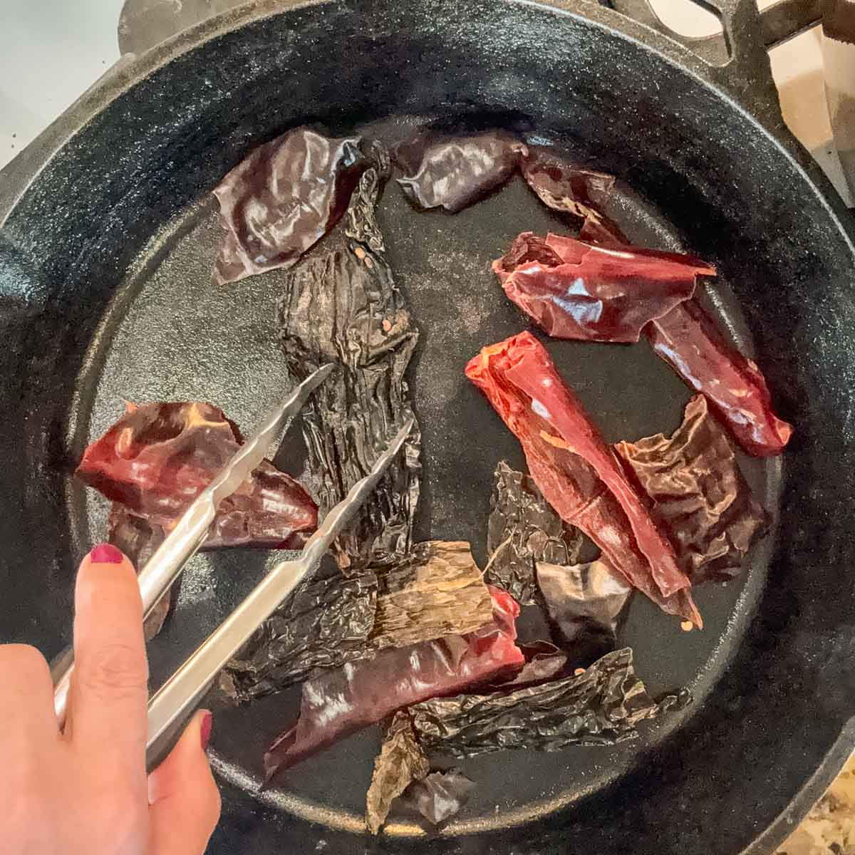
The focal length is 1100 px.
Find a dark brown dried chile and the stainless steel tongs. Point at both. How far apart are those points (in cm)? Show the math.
Dark brown dried chile: at (360, 389), depth ≈ 38.4 cm
Stainless steel tongs: at (259, 598), depth ≈ 33.3 cm
Gap across the image ≈ 7.1 cm
Depth gap = 38.4 - 33.3 = 5.1 cm
Straight-line distance = √(gap across the image² + depth gap²) = √(7.1² + 5.1²) = 8.7 cm
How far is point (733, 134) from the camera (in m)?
0.354
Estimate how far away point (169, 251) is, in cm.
40.8
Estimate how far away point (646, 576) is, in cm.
38.4
